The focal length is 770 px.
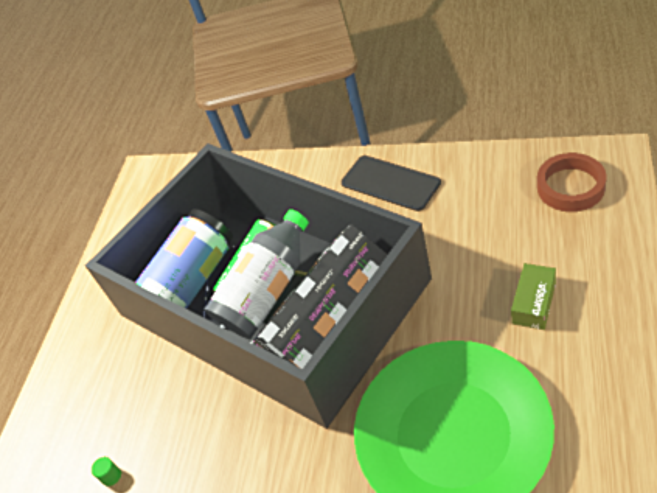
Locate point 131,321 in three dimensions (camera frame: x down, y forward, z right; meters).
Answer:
(0.108, 1.139, -0.285)

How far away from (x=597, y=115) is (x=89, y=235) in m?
1.64

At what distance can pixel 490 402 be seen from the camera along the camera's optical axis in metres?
0.93

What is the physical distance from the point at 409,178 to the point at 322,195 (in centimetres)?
19.5

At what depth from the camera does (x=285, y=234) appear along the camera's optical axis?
39.15 inches

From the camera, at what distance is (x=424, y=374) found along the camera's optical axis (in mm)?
967

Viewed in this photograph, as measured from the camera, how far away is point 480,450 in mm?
893

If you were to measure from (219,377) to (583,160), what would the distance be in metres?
0.61

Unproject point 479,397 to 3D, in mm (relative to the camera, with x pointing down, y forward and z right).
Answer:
(185, 936, 186)

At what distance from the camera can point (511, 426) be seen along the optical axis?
0.90 metres

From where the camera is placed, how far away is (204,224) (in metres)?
1.10

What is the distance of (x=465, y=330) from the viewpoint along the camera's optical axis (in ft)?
3.30

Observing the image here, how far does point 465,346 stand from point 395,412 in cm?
12.2

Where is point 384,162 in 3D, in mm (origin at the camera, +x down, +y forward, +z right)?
(-135, 1230, 91)

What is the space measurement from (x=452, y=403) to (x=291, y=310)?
231 mm

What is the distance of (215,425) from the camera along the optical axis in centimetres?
99.9

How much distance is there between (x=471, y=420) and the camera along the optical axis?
36.19 inches
